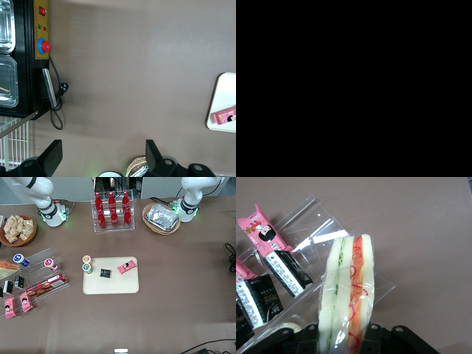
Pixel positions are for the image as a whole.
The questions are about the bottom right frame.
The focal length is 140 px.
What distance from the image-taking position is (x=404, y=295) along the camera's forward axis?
35.9cm

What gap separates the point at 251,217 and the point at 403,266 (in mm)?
348

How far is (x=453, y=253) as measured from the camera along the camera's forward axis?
357mm

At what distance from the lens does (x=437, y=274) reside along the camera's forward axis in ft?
1.176

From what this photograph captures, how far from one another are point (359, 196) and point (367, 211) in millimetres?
40

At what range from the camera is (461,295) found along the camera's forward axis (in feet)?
1.188

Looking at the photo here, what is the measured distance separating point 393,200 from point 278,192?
11.00 inches

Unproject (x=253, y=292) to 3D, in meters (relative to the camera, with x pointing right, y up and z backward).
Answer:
(-0.152, -0.040, -0.210)

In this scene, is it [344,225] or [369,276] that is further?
[344,225]

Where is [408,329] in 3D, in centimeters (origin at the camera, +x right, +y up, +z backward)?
(3.8, -4.6, -10.2)

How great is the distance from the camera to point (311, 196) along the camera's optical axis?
34.3 centimetres

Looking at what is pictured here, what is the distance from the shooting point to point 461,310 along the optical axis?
1.194 ft

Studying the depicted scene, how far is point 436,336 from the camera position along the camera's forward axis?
14.40 inches

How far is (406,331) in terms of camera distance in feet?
0.328

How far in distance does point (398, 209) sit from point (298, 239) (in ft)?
0.839

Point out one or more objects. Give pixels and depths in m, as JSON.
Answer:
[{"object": "sandwich", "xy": [346, 298], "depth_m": 0.121}]

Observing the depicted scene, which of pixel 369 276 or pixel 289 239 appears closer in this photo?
pixel 369 276

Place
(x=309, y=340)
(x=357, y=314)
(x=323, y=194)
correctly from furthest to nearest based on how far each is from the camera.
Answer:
(x=323, y=194) > (x=357, y=314) > (x=309, y=340)
